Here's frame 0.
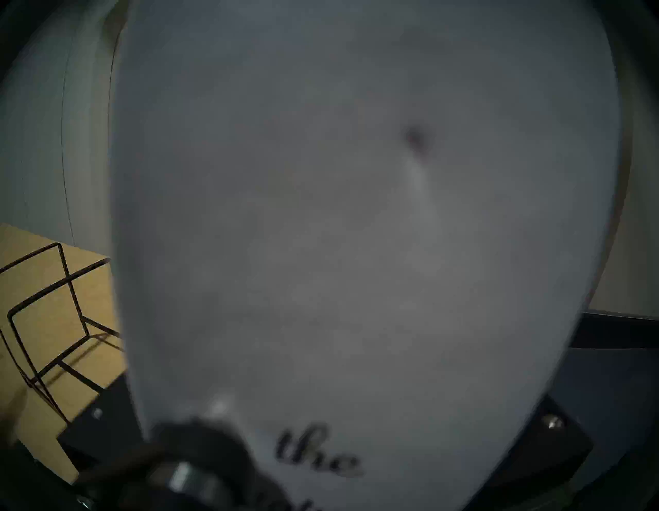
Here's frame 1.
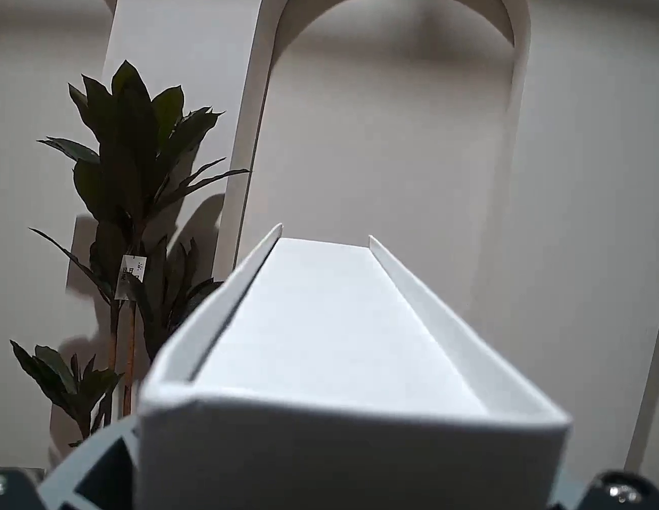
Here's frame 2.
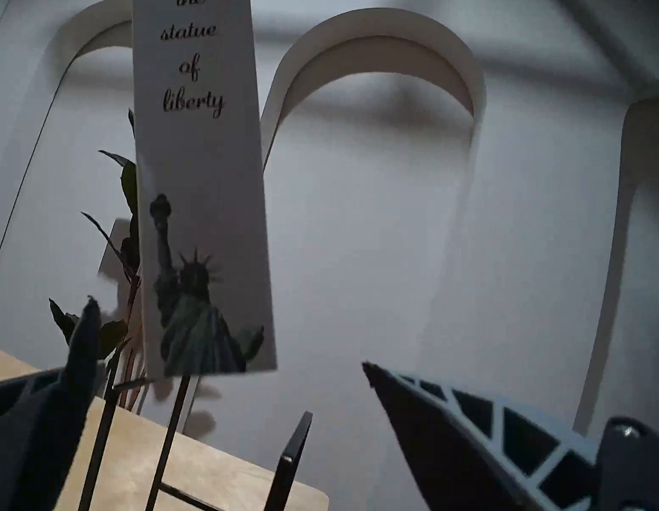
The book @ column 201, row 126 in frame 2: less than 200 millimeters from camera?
Yes.
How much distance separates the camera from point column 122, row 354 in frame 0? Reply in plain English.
I'd estimate 284 millimeters.
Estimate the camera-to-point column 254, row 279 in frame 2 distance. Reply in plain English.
Estimated at 124 millimeters.
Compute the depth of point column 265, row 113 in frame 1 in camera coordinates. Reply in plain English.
Roughly 1648 millimeters from the viewpoint.
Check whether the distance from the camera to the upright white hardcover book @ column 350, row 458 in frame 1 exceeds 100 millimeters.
No.
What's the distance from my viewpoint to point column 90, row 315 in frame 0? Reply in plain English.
About 328 millimeters.
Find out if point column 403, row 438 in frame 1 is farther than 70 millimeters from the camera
No.
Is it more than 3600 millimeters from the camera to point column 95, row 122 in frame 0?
No.
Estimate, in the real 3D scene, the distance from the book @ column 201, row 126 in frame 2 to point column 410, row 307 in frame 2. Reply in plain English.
1533 millimeters or so.
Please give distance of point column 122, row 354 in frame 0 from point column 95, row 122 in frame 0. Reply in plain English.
The distance is about 2188 millimeters.
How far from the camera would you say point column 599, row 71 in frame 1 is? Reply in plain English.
Point column 599, row 71 in frame 1 sits about 1320 millimeters away.
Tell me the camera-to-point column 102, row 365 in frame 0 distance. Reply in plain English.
Estimated at 253 millimeters.
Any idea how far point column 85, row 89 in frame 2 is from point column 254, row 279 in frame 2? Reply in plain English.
Roughly 2371 millimeters.
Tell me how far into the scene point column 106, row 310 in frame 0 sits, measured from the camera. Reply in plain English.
Around 347 millimeters.
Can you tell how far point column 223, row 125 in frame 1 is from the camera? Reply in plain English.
1464 millimeters, roughly.
